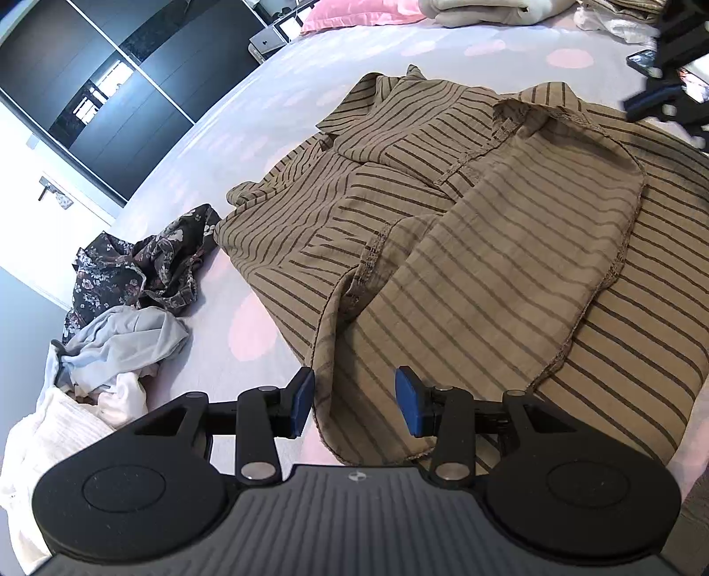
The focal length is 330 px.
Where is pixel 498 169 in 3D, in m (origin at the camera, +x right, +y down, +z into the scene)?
(0.091, -0.078, 0.188)

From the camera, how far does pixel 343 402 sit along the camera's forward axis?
0.518 feet

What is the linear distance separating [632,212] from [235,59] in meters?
2.354

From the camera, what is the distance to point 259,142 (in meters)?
0.557

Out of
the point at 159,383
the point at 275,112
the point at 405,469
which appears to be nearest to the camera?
the point at 405,469

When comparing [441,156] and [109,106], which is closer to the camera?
[441,156]

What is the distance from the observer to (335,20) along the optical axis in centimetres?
84.6

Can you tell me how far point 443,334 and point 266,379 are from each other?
15.6 centimetres

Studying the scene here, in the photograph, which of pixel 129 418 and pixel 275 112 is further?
pixel 275 112

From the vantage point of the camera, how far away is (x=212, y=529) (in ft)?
0.131

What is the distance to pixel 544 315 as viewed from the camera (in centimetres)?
13.9

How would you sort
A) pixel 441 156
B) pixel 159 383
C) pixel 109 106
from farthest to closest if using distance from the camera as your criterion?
1. pixel 109 106
2. pixel 159 383
3. pixel 441 156

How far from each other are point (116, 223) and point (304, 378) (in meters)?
1.393

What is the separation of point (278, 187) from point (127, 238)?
2.482ft

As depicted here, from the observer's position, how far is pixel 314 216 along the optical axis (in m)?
0.275

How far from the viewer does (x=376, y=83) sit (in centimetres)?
33.0

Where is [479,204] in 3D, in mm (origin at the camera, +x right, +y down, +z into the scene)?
(73, -51, 183)

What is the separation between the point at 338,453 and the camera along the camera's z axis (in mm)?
146

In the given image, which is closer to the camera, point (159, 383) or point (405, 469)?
point (405, 469)

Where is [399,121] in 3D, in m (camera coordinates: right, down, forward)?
(0.040, -0.157, 0.277)

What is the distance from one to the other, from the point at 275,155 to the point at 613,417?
520 millimetres

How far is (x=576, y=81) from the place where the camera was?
24.8 centimetres

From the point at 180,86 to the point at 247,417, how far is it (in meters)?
2.319
